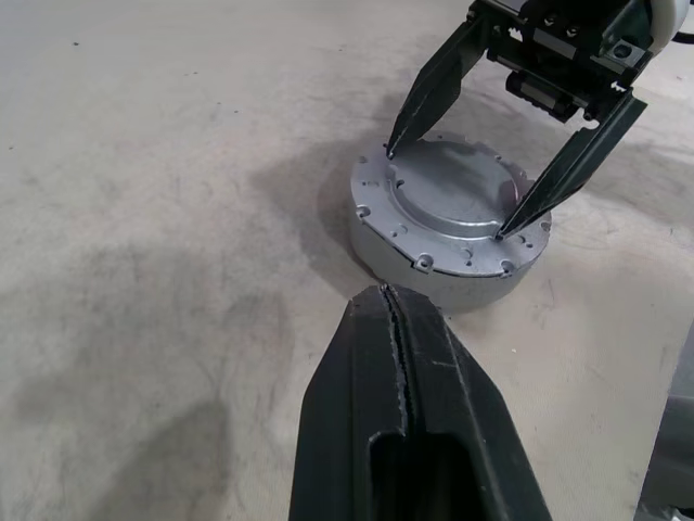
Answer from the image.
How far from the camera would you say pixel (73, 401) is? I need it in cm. 15.4 centimetres
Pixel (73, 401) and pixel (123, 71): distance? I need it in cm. 22.9 centimetres
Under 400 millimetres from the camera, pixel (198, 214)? Yes
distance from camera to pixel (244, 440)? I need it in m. 0.149 metres
